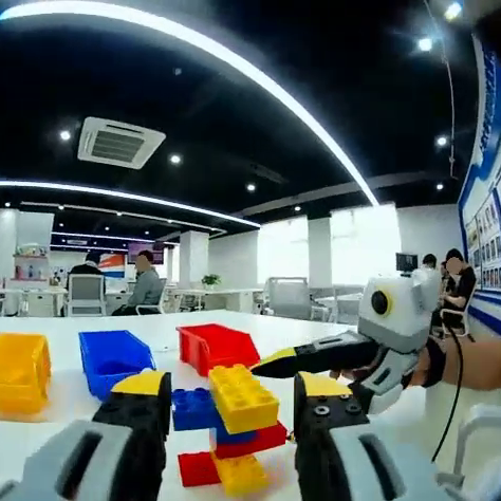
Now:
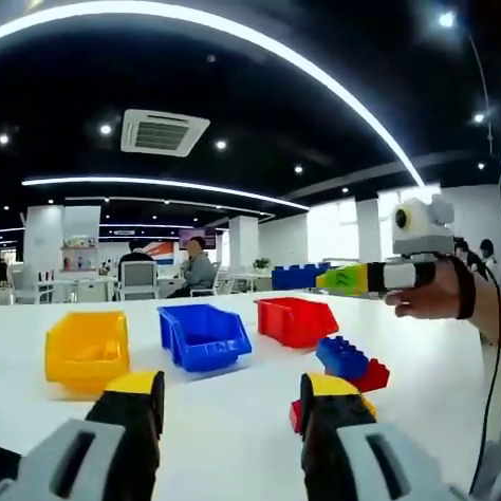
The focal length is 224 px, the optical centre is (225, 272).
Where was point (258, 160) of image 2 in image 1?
[212, 176]
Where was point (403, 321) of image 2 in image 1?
hidden
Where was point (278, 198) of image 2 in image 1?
[230, 214]
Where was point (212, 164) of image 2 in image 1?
[166, 178]
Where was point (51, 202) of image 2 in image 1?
[7, 205]
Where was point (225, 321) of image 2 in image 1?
[138, 351]
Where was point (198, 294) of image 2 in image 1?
[144, 310]
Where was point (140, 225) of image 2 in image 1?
[92, 236]
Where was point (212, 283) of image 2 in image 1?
[159, 299]
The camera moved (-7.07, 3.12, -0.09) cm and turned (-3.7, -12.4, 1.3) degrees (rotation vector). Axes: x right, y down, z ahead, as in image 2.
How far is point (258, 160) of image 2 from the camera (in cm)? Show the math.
Same point in image 1: (212, 176)
Lens distortion: too large to triangulate
Depth: about 343.5 cm
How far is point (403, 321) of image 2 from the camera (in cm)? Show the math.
Same point in image 1: hidden, so can't triangulate
Depth: about 48.0 cm
